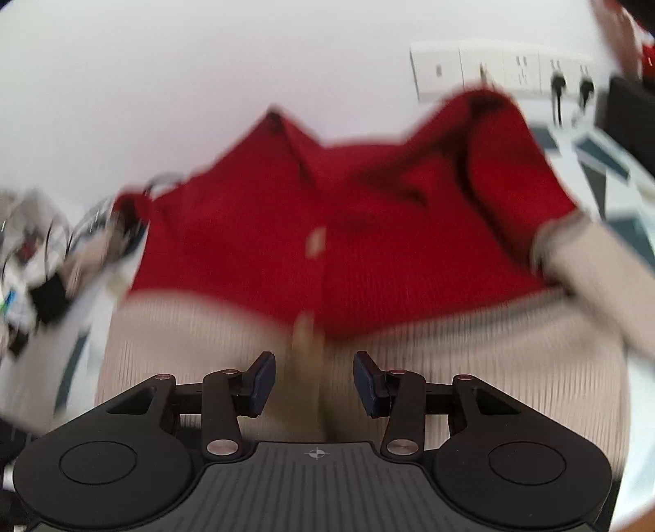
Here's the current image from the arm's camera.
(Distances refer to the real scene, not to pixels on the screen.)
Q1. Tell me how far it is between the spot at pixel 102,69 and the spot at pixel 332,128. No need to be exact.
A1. ~19 inches

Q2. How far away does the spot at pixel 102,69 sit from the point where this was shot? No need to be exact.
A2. ~15 inches

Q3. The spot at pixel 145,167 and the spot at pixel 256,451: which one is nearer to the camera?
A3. the spot at pixel 256,451

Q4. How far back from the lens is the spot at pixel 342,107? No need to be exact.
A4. ~19 inches

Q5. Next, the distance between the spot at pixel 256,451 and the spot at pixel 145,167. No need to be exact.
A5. ~26 inches

